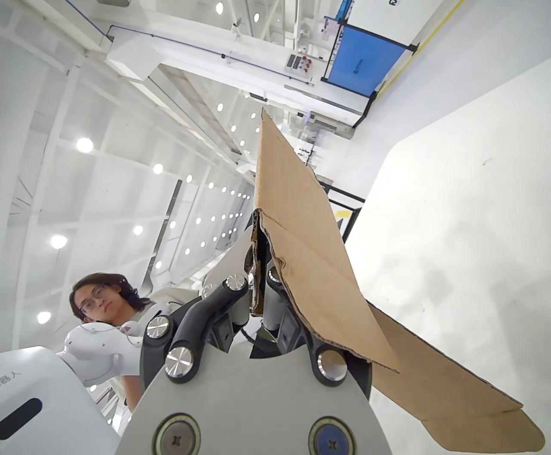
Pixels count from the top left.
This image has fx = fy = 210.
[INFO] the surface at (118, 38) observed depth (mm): 2560
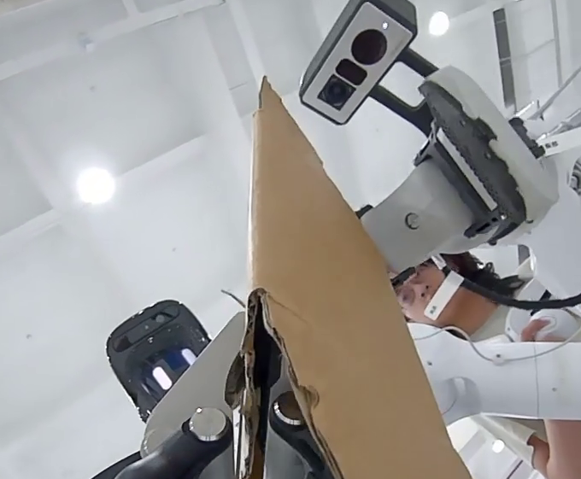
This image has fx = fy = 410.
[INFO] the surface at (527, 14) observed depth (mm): 4637
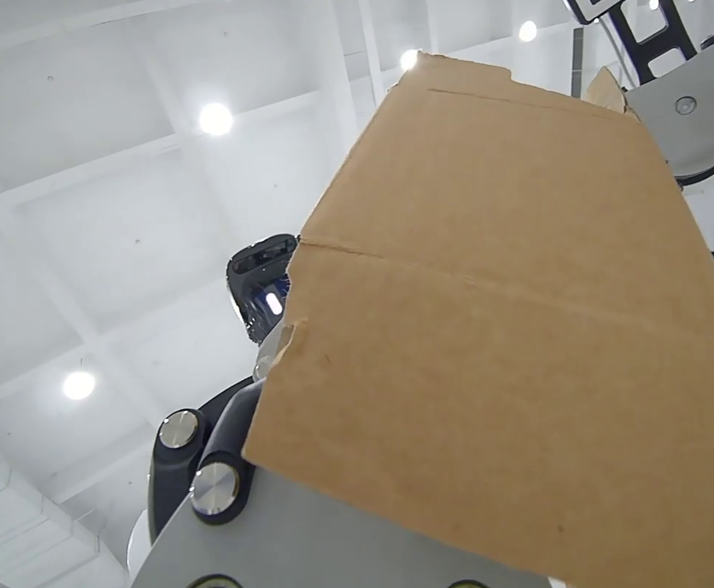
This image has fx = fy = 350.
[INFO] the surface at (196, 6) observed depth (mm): 2922
